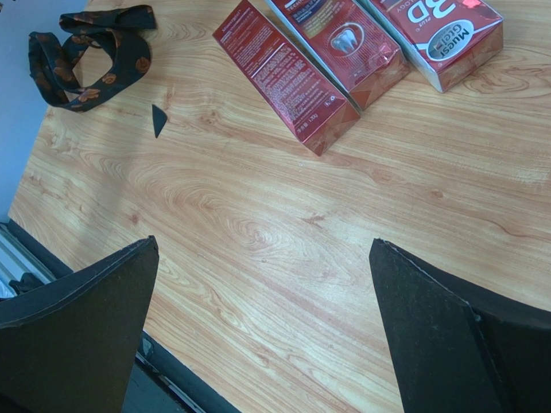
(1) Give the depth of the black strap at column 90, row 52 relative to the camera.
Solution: The camera is 62.6 cm from the black strap at column 90, row 52.
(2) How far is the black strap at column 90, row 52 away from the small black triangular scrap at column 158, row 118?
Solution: That's roughly 24.6 cm.
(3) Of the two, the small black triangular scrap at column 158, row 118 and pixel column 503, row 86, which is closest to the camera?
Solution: That's pixel column 503, row 86.
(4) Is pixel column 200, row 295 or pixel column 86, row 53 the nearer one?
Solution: Looks like pixel column 200, row 295.
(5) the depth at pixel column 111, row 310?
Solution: Its depth is about 10.6 cm.
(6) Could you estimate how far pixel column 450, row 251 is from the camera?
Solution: Maybe 29.8 cm.
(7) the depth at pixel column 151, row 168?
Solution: 49.5 cm from the camera.
